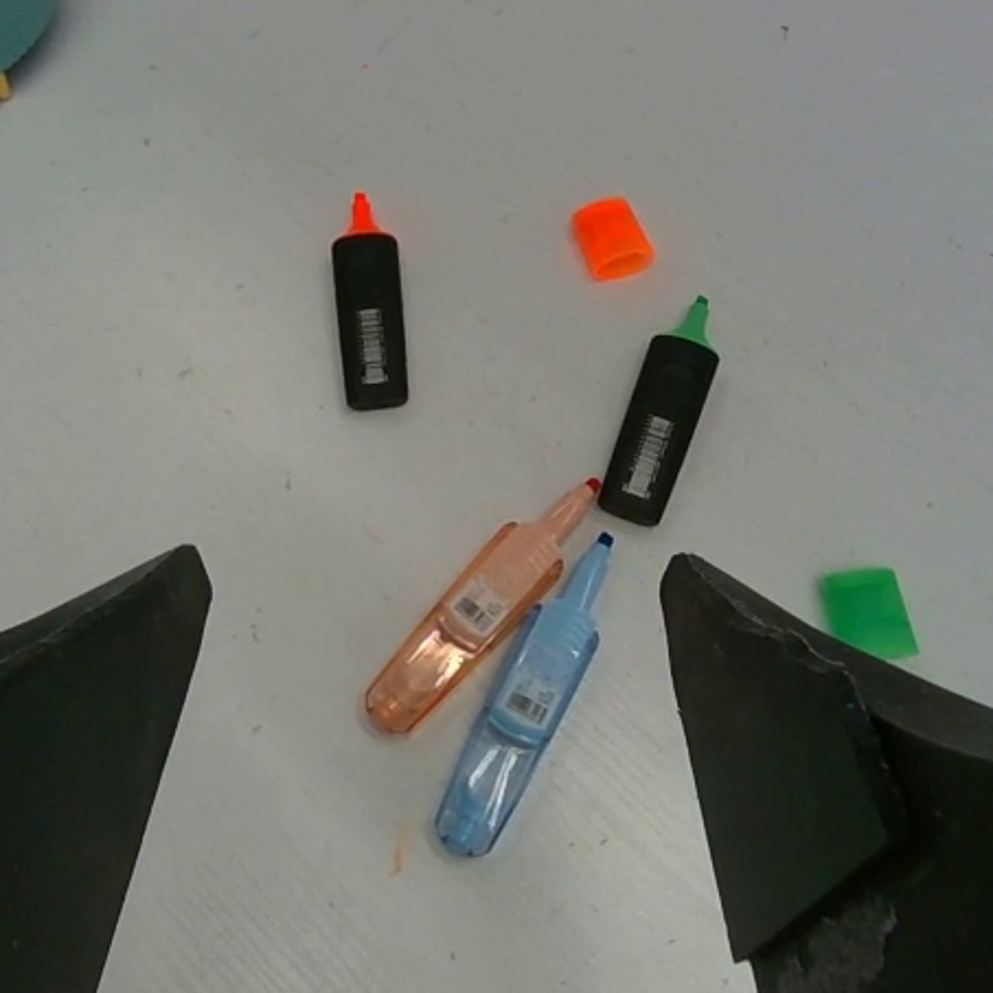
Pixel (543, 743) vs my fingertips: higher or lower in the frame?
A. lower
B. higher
A

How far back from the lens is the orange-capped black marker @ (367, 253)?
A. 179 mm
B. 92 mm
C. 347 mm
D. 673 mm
C

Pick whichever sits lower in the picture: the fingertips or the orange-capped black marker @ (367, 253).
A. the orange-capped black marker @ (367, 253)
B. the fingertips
B

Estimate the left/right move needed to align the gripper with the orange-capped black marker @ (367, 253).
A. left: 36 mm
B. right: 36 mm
A

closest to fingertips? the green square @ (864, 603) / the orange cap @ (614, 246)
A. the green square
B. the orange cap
A

